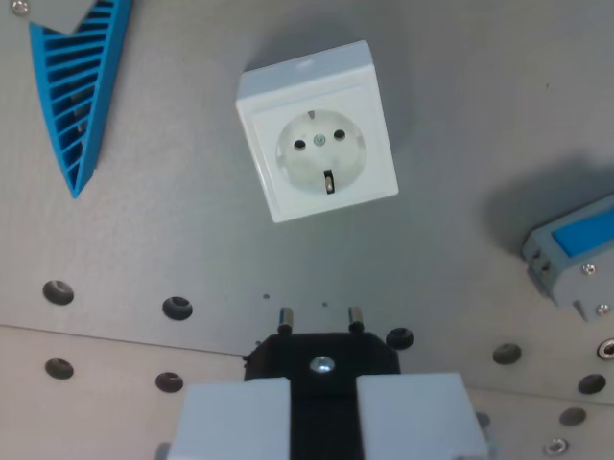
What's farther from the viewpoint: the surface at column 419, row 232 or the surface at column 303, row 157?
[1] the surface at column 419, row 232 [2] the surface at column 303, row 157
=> [1]
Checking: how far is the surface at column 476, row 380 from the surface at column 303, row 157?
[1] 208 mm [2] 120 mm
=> [1]
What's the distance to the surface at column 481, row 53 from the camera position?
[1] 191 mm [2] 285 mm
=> [2]
